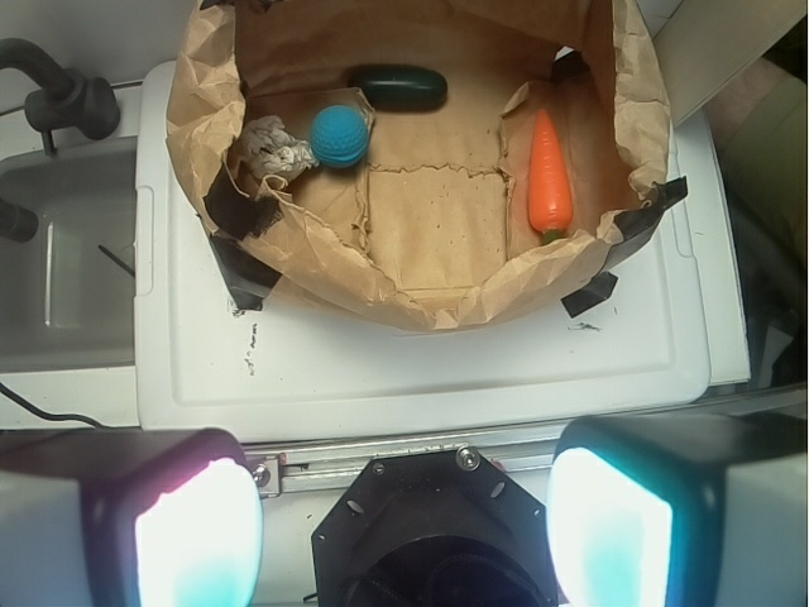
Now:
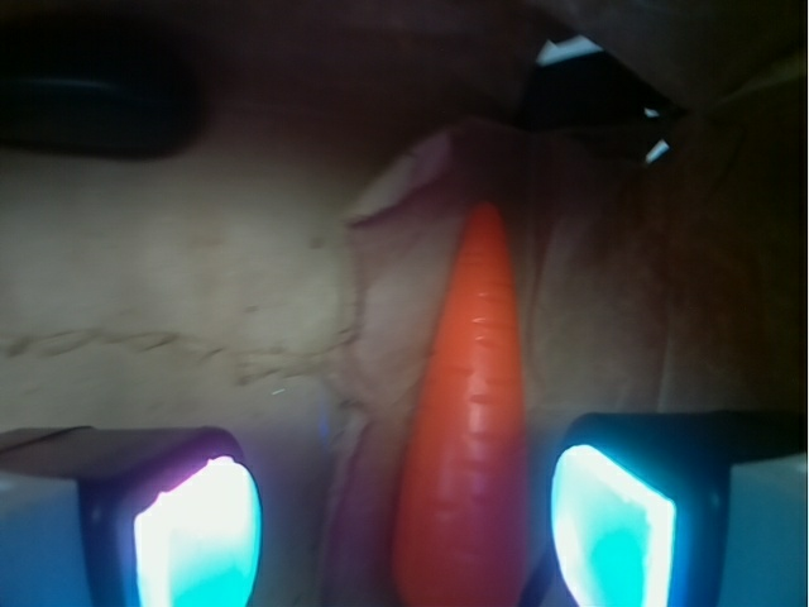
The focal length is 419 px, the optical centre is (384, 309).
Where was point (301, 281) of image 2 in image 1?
[486, 143]
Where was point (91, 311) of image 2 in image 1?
[421, 158]
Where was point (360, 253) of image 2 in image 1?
[504, 132]
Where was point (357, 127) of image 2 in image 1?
[497, 92]
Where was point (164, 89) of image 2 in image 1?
[439, 87]
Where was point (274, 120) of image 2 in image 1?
[470, 94]
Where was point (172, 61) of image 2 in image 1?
[438, 78]
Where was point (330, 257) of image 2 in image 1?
[494, 135]
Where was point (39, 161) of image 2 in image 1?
[398, 114]
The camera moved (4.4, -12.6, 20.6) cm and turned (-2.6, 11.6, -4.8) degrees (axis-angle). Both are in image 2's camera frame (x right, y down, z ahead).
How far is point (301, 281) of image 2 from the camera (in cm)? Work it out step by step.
Match in image 1: (486, 143)
Lens distortion: small
Corrected for the turn = (486, 143) rotated by (2.6, -11.6, 4.8) degrees = (414, 132)
Parallax in y = 132 - 281 = -149 px
Pixels from centre = 132 - 309 = -177 px
Depth = (focal length × move down - pixels from centre × move ahead) / parallax = (419 × (-12.6) - (-177) × 20.6) / (-149) = (-5279.4 - (-3646.2)) / (-149) = -1633.2 / (-149) = 11.0 cm
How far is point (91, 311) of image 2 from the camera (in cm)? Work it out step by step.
Match in image 1: (421, 158)
Lens distortion: too large to triangulate
Estimated depth ≈ 9.4 cm
